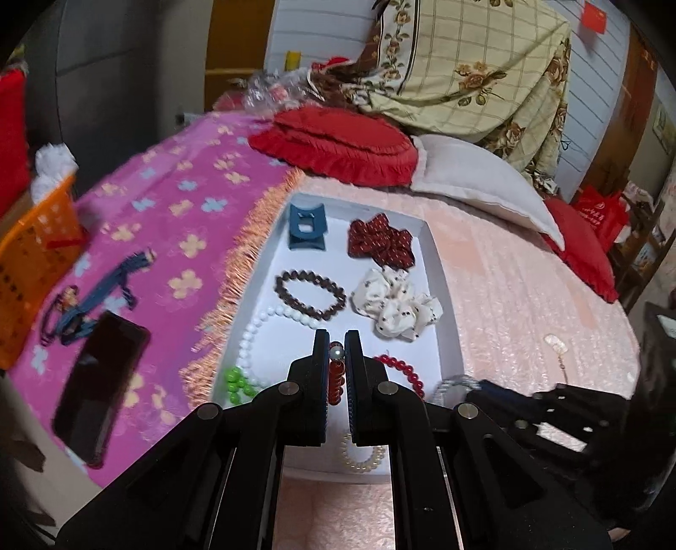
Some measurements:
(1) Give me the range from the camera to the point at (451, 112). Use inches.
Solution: 30.4 in.
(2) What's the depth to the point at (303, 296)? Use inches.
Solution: 10.8 in.
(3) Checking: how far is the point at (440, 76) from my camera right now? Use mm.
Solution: 715 mm.
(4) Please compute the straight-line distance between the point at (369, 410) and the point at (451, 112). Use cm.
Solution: 105.9 cm.
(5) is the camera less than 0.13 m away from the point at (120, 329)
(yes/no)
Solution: No.
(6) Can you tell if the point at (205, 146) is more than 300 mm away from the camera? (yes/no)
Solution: Yes.
